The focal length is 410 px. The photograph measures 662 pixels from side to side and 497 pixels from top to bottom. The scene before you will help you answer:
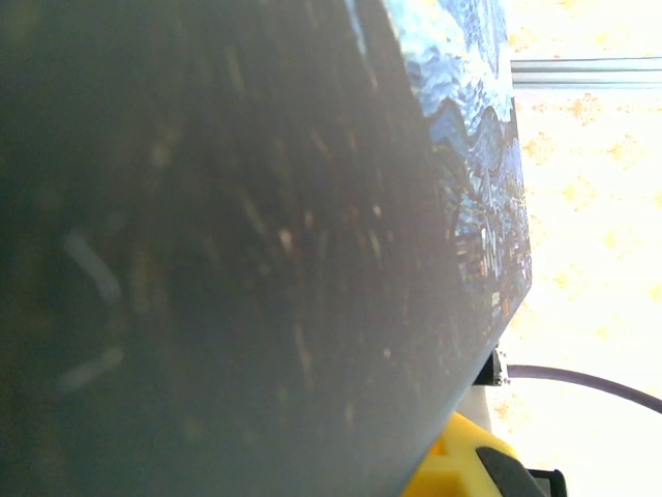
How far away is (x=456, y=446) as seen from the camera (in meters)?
0.063

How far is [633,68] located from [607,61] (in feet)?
0.124

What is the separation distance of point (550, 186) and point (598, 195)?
6.9 centimetres

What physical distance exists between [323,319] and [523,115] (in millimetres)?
754

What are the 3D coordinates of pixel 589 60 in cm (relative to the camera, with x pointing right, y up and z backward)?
(41.8, 30.0, -64.0)

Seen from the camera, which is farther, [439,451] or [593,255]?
[593,255]

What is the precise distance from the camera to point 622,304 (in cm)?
59.7

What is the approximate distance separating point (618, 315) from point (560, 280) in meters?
0.091

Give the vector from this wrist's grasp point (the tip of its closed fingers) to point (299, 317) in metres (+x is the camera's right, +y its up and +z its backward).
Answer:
(-0.004, 0.027, 0.047)

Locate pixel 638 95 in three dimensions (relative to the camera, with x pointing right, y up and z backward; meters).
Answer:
(0.492, 0.242, -0.635)

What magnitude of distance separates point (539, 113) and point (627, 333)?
0.371m

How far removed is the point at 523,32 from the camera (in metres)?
0.613

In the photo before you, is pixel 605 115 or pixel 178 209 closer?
pixel 178 209

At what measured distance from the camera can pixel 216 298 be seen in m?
0.039

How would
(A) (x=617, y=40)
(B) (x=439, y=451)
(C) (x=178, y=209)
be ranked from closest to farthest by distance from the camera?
(C) (x=178, y=209) → (B) (x=439, y=451) → (A) (x=617, y=40)

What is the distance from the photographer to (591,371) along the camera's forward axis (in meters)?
0.593

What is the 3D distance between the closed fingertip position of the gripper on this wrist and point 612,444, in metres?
0.668

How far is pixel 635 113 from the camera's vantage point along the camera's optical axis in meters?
0.632

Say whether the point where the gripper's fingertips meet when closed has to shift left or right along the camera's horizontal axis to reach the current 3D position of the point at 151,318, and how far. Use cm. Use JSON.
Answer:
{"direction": "left", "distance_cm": 1.6}

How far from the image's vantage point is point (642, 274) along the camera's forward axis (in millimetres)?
597

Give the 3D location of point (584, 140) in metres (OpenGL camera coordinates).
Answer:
(0.417, 0.176, -0.649)

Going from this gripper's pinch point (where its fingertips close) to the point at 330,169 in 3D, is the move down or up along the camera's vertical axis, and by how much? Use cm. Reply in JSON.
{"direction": "up", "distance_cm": 4.5}

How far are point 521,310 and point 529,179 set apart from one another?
0.700ft

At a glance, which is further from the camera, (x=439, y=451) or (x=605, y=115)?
(x=605, y=115)

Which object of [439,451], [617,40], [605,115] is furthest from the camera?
[605,115]

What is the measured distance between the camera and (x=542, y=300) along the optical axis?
62.8 centimetres

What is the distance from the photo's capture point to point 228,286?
4.0cm
